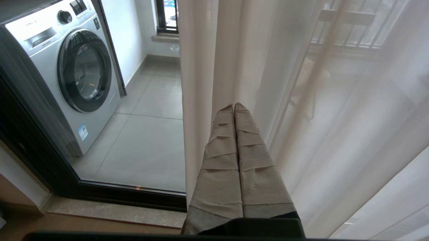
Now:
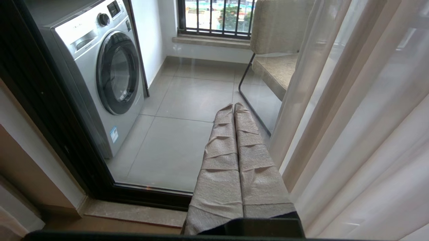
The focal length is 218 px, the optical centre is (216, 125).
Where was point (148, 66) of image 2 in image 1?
[124, 65]
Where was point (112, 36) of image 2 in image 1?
[76, 34]
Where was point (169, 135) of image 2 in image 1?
[142, 133]
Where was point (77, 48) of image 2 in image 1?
[33, 45]
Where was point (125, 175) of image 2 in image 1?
[94, 173]
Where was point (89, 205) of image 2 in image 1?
[54, 203]
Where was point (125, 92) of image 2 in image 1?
[96, 90]
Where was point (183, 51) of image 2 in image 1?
[164, 49]
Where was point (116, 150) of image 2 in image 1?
[86, 148]
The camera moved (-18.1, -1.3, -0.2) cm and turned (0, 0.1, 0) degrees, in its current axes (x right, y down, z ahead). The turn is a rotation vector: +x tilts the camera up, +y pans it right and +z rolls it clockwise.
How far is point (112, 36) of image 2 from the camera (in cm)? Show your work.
In image 1: (76, 34)
Lens distortion: small
With the camera's turn undone = (76, 34) rotated by (0, -0.1, 0) degrees = (75, 34)
Shift in x = 75 - 112 = -37 px
Pixels from centre = 75 - 216 = -141 px
Depth = (focal length · move right - pixels from centre · move ahead) / shift = (218 · (-18.1) - (-141) · (-0.2)) / (-37) = (-3945.8 - 28.2) / (-37) = -3974 / (-37) = 107.4 cm
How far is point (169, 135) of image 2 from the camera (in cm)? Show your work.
In image 1: (142, 133)
Lens distortion: small
With the camera's turn undone = (142, 133) rotated by (0, -0.1, 0) degrees = (142, 133)
Shift in x = 142 - 169 = -27 px
Pixels from centre = 142 - 216 = -74 px
Depth = (focal length · move right - pixels from centre · move ahead) / shift = (218 · (-18.1) - (-74) · (-0.2)) / (-27) = (-3945.8 - 14.8) / (-27) = -3960.6 / (-27) = 146.7 cm
